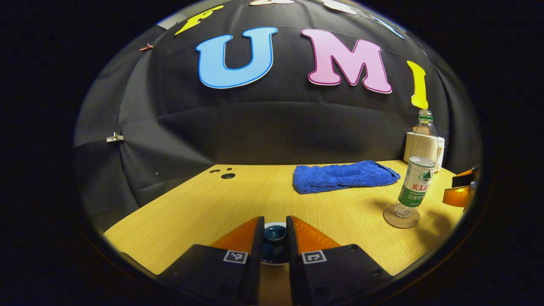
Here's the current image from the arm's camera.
**what depth is the surface at (197, 116) at
A) 47.9 cm
B) 81.4 cm**
A) 47.9 cm

**Work out whether the surface at (198, 249) or the surface at (223, 163) is the more distant one.
A) the surface at (198, 249)
B) the surface at (223, 163)**
B) the surface at (223, 163)

**From where this photo was taken, how far away is the surface at (313, 236)?
A) 9.9 cm
B) 25.1 cm
C) 15.8 cm
D) 39.9 cm**
A) 9.9 cm

**Report the depth difference of the surface at (295, 59) with respect to the surface at (216, 218).
A) 16.4 cm
B) 10.4 cm**
B) 10.4 cm

**Straight-line distance, the surface at (354, 115) to the surface at (295, 59)?
A) 30.7 cm
B) 21.6 cm**
A) 30.7 cm

**How far off is the surface at (354, 115) from whoever took this picture?
A) 87.7 cm
B) 40.9 cm**
B) 40.9 cm

